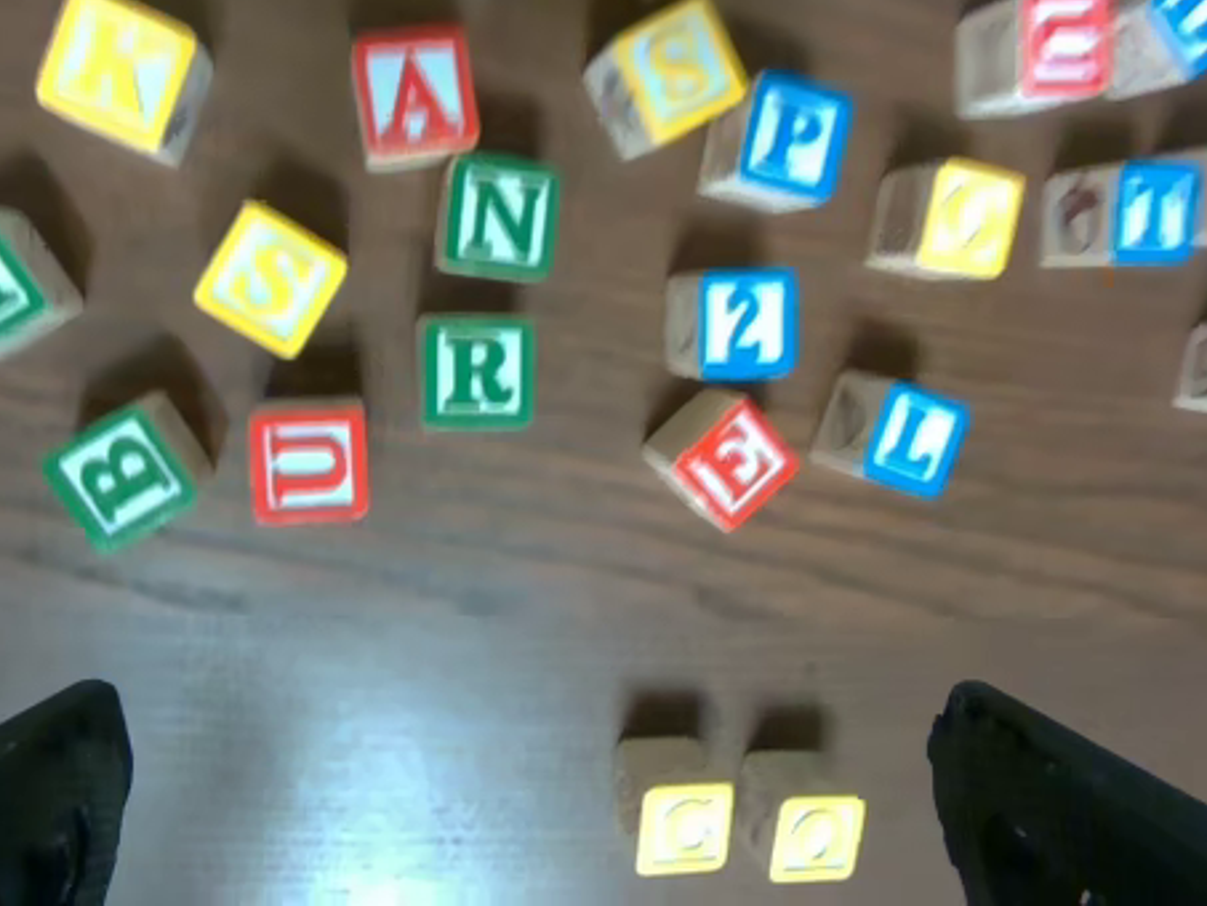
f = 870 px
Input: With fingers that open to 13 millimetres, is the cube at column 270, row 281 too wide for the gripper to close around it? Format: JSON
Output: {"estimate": true}
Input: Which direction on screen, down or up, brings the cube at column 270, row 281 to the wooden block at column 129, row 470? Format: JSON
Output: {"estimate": "down"}
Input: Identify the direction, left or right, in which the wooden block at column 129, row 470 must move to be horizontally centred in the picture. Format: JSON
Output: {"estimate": "right"}
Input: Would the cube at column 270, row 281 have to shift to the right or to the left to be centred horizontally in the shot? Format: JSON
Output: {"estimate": "right"}
